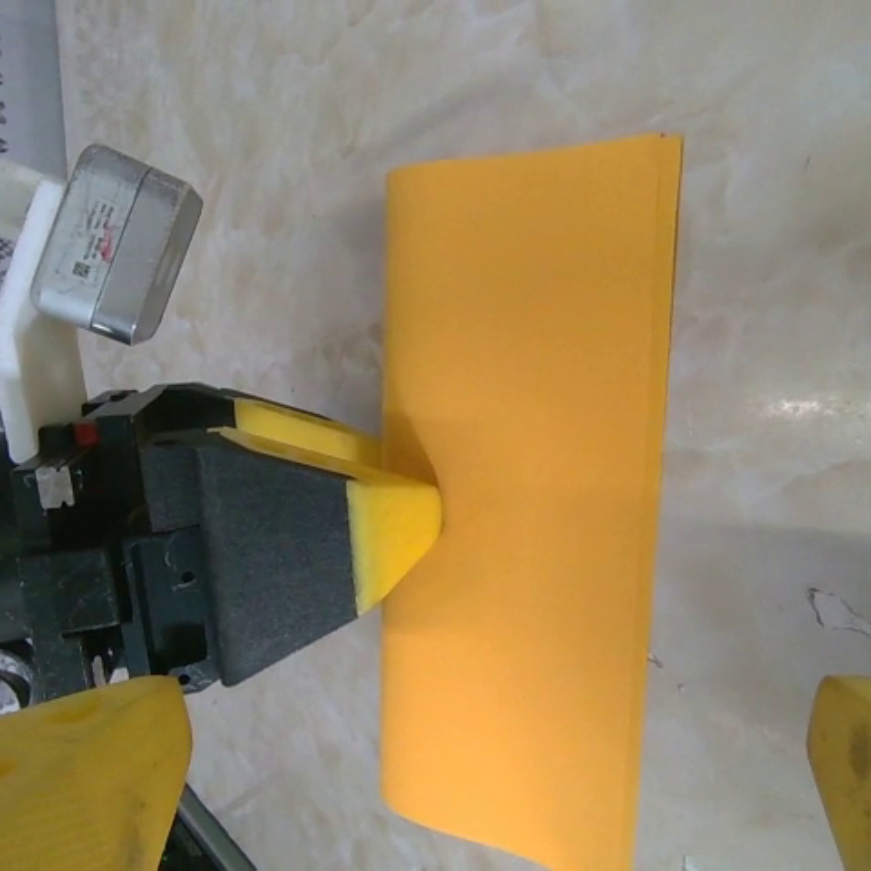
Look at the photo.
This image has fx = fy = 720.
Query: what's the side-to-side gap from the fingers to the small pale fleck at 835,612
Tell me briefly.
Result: For the small pale fleck at 835,612: 6.6 cm right.
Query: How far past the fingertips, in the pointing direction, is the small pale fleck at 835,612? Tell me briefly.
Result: Approximately 4.2 cm.
